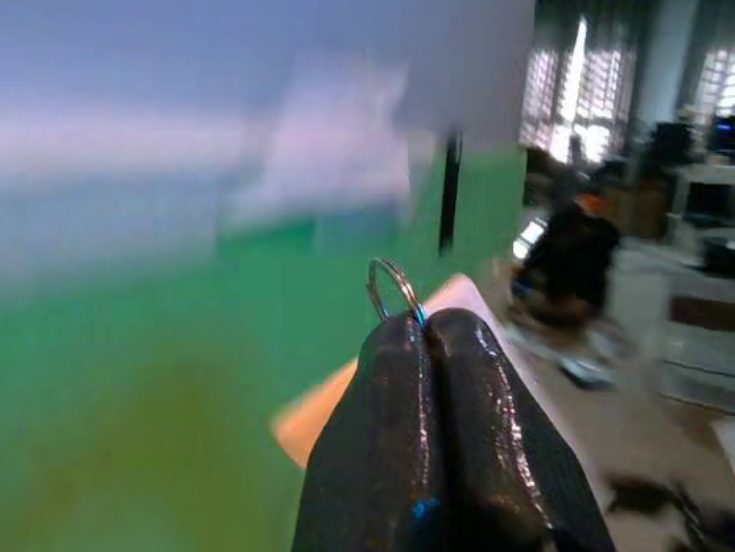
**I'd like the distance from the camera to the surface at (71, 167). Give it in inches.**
4.4 inches.

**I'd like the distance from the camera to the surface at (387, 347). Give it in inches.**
3.1 inches.

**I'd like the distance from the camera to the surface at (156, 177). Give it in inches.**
5.1 inches.

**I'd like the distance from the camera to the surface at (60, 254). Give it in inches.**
4.5 inches.

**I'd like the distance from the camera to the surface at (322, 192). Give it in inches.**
7.4 inches.

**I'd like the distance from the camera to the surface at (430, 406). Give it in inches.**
2.7 inches.

